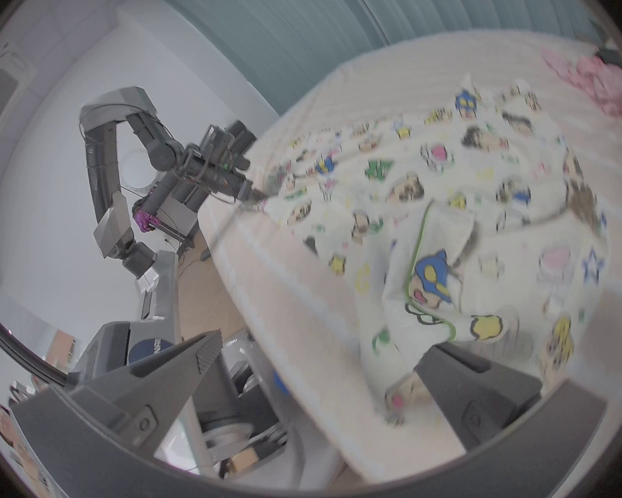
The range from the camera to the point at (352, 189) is 9.3 inches.
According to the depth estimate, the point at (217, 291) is 47.0 inches from the camera.
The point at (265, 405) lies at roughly 14.8 inches from the camera.
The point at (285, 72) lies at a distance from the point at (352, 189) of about 80.7 inches.
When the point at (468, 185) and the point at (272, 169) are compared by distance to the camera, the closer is the point at (468, 185).
